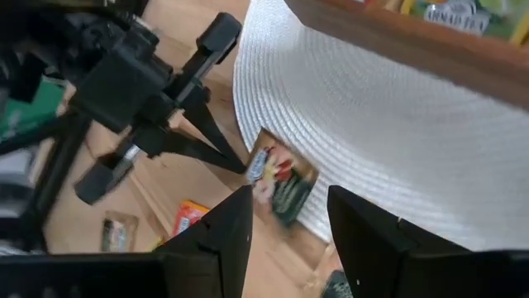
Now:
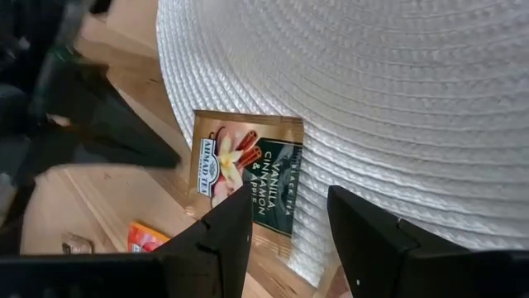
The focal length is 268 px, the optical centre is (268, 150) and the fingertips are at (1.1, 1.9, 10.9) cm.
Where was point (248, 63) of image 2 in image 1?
[301, 99]
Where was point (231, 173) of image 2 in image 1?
[269, 179]
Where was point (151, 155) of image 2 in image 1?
[228, 158]
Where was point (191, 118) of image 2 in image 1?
[252, 130]
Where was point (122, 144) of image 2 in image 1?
[211, 147]
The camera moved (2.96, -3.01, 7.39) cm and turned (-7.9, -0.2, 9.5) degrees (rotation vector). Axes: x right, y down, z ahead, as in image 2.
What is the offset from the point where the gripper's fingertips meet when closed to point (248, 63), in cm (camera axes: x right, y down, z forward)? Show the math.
Same point in image 1: (301, 99)
Lens distortion: small
Without the rotation = (301, 99) rotated by (7.9, 0.2, -9.5) degrees = (291, 54)
Shift in x = 291 - 248 = 43 px
Pixels from centre = 291 - 268 = 23 px
Depth = (focal length * move right - pixels from centre * move ahead) / shift = (268 * 2.96 - 23 * 7.39) / 43 = (793.28 - 169.97) / 43 = 623.31 / 43 = 14.5 cm
Right of the camera = (x - centre x) * depth / focal length = (248 - 268) * 14.5 / 268 = -1.1 cm
Down from the camera = (y - centre y) * depth / focal length = (63 - 150) * 14.5 / 268 = -4.7 cm
From the fingertips = (right, down, depth) - fingertips = (-1.1, -4.7, 14.5) - (1.1, 1.9, 10.9) = (-2.2, -6.6, 3.6) cm
Between the fingers? no
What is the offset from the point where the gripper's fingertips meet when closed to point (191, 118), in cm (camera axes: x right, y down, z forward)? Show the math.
Same point in image 1: (252, 130)
Lens distortion: small
Without the rotation = (252, 130) rotated by (7.9, 0.2, -9.5) degrees = (246, 95)
Shift in x = 246 - 191 = 55 px
Pixels from centre = 246 - 268 = -22 px
Depth = (focal length * move right - pixels from centre * move ahead) / shift = (268 * 2.96 - (-22) * 7.39) / 55 = (793.28 - (-162.58)) / 55 = 955.86 / 55 = 17.4 cm
Right of the camera = (x - centre x) * depth / focal length = (191 - 268) * 17.4 / 268 = -5.0 cm
Down from the camera = (y - centre y) * depth / focal length = (118 - 150) * 17.4 / 268 = -2.1 cm
From the fingertips = (right, down, depth) - fingertips = (-5.0, -2.1, 17.4) - (1.1, 1.9, 10.9) = (-6.1, -4.0, 6.5) cm
Between the fingers? no
